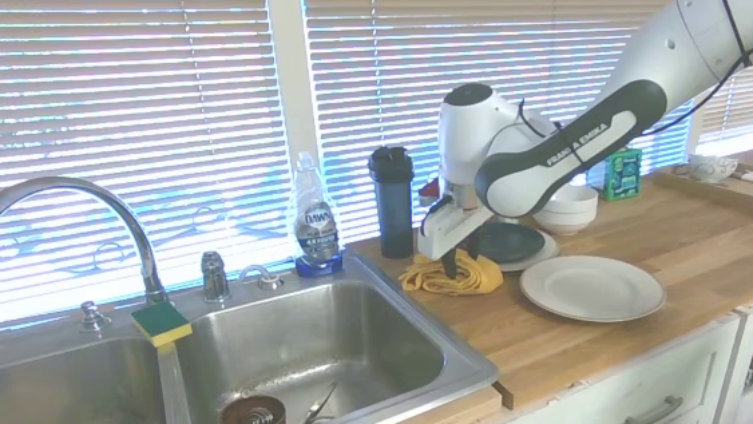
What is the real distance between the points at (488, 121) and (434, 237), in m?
0.20
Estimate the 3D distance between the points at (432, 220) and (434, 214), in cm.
0.9
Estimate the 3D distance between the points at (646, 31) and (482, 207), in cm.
37.6
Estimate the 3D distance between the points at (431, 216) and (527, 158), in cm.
20.5
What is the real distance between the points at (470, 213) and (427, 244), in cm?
9.6
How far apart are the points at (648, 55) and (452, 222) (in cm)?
37.3
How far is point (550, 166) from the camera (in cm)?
66.2
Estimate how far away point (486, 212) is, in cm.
92.2
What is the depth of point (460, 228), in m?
0.88
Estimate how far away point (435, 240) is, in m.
0.84
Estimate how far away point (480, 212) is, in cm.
90.8
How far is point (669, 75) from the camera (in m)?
0.59
